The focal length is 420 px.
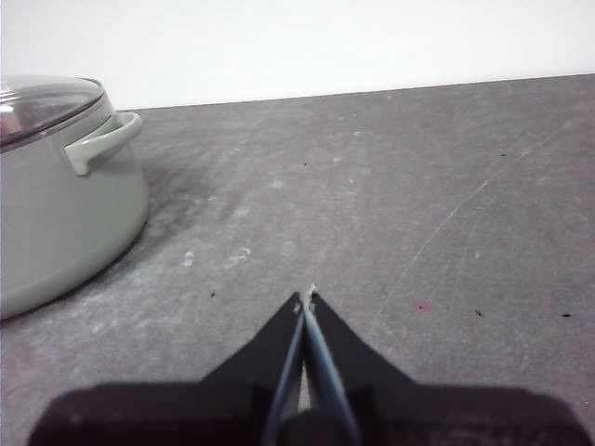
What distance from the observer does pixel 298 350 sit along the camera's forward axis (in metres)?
0.11

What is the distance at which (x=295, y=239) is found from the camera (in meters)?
0.39

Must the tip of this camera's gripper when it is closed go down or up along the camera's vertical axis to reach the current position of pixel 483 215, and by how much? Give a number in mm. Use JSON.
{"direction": "up", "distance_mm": 32}

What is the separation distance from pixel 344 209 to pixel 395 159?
0.404 feet

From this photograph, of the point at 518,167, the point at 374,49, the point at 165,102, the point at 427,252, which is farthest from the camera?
the point at 165,102

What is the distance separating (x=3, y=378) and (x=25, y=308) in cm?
5.6

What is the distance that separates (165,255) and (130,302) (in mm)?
63

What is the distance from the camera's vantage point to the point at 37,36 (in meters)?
0.81

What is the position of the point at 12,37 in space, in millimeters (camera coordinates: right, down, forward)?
(-570, -360, 813)

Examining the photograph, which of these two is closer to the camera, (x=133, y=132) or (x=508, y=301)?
(x=508, y=301)

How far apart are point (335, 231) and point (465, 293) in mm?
129

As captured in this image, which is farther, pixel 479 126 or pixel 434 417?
pixel 479 126

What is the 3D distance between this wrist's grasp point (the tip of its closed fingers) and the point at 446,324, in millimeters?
176

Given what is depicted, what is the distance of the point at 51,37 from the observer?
31.61 inches

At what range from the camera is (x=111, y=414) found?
52 mm

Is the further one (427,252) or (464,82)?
(464,82)

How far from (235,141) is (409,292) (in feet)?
1.31

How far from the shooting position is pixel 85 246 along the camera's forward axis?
13.15 inches

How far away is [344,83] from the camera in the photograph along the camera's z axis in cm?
75.8

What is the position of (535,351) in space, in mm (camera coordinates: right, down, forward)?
(138, 78, 251)

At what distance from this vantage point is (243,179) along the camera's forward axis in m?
0.51

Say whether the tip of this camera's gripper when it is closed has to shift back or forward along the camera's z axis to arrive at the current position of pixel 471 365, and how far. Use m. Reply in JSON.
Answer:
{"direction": "forward", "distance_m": 0.115}

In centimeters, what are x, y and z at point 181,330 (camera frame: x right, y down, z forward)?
(-8.9, 7.9, 30.4)

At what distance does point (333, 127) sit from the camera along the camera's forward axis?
2.024 feet

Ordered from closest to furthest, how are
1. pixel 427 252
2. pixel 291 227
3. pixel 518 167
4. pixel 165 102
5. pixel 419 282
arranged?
pixel 419 282
pixel 427 252
pixel 291 227
pixel 518 167
pixel 165 102

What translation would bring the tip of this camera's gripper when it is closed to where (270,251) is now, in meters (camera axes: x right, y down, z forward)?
(-0.031, 0.001, 0.240)

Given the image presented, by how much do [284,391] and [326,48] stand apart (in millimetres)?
726
